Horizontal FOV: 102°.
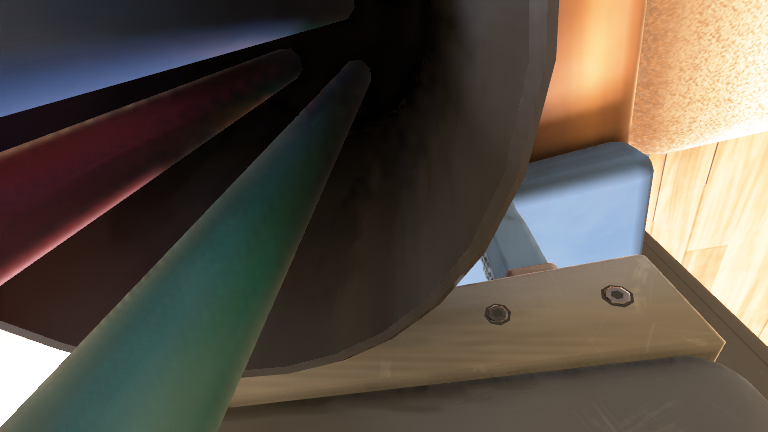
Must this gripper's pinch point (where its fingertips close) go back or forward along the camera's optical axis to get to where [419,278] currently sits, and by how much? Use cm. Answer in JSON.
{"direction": "back", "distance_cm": 10.9}

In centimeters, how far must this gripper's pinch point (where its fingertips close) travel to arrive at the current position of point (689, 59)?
56.4

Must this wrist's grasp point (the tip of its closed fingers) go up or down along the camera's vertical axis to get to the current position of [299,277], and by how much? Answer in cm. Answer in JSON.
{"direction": "down", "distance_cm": 2.7}

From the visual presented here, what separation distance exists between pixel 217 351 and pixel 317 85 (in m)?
0.144

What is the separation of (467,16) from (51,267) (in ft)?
0.274

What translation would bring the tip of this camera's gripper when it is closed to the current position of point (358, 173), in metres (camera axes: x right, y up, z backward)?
(-0.017, 0.001, 0.048)

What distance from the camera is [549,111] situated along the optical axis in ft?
0.495

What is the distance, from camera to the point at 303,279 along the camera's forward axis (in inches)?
2.71

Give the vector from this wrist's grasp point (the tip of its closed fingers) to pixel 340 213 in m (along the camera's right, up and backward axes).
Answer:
(-0.020, -0.012, 0.066)

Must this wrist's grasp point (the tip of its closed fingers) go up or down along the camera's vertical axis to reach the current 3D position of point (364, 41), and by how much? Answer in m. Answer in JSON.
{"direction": "up", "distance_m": 0.063}

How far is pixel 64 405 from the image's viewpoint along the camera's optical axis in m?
0.018

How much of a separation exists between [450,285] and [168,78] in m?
0.111

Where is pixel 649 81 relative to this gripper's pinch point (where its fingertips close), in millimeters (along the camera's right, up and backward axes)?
(407, 197, -331)

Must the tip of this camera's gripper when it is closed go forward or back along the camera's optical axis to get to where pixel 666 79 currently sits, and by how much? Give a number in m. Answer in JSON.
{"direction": "forward", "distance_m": 0.316}

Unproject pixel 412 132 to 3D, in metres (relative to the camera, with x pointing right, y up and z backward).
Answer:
(0.009, 0.025, -0.094)

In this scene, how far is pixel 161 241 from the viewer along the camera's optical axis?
0.073 metres

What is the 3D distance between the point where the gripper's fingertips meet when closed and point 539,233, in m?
0.073

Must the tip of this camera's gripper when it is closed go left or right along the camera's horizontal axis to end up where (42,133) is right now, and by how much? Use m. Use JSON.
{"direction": "left", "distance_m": 0.078}

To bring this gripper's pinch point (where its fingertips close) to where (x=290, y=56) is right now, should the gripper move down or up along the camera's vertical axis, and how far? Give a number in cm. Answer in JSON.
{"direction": "up", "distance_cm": 4.7}

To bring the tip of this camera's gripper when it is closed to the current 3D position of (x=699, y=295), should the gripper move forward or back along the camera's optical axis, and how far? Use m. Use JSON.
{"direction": "forward", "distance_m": 0.385}
